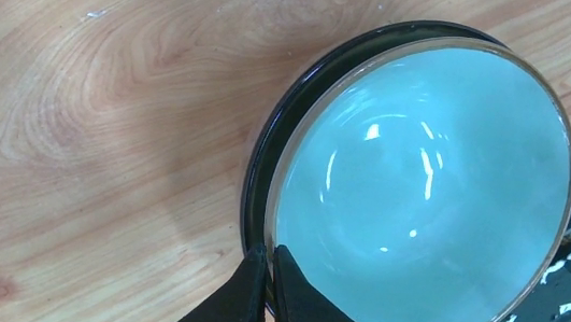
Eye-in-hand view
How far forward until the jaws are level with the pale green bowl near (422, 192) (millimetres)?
51
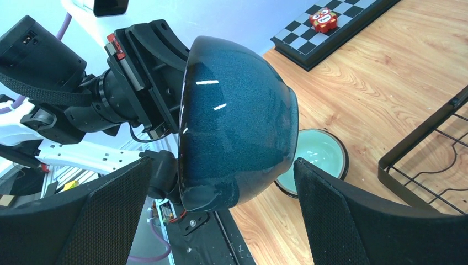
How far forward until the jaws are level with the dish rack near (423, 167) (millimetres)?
118
